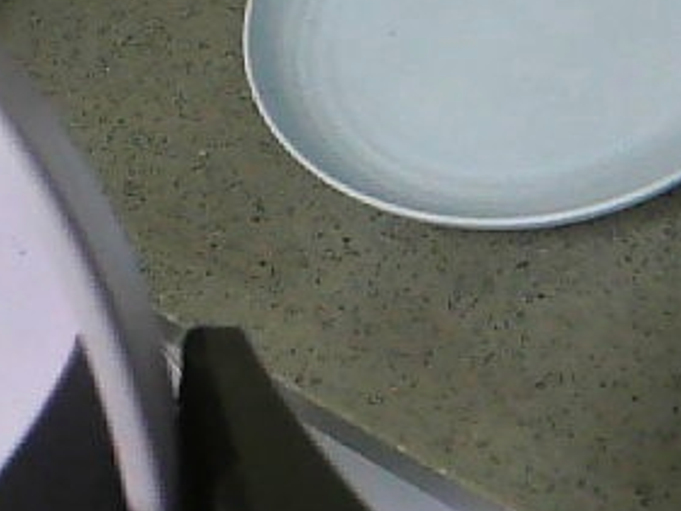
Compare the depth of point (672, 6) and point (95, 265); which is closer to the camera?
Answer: Point (95, 265)
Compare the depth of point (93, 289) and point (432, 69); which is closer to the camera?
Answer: Point (93, 289)
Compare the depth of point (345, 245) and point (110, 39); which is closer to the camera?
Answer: Point (345, 245)
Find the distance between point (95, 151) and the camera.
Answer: 526 mm
